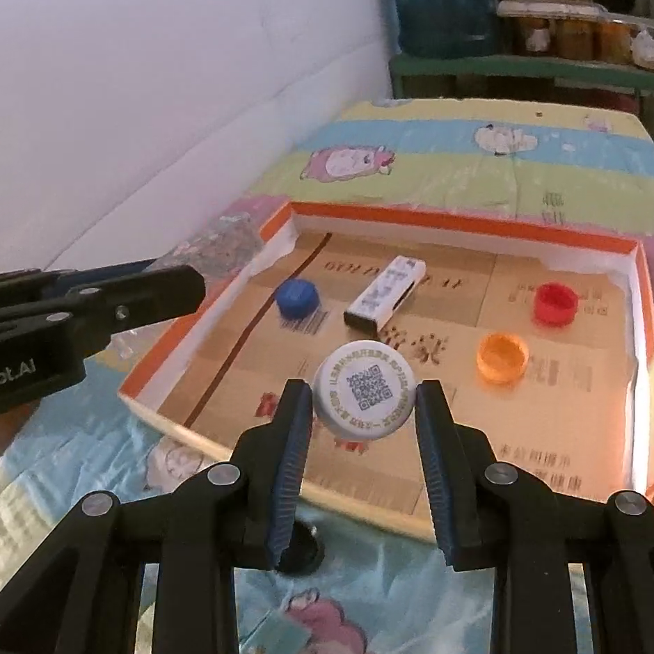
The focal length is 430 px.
At a constant speed, which of the orange cap at (502, 357) or the white bottle cap at (366, 389) would the camera reach sooner if heading straight for it?
[A] the white bottle cap [B] the orange cap
A
Rotating the image by a half turn, which half holds the orange cap at (502, 357), right or left?
[A] right [B] left
B
If this photo were mirrored left to right, would the part of the shallow orange-edged tray at (461, 224) end up on the left half?
[A] no [B] yes
B
Dragging the mouse pointer from the orange cap at (502, 357) to the white bottle cap at (366, 389) in this image, which way would it move, right or left?
[A] left [B] right
A
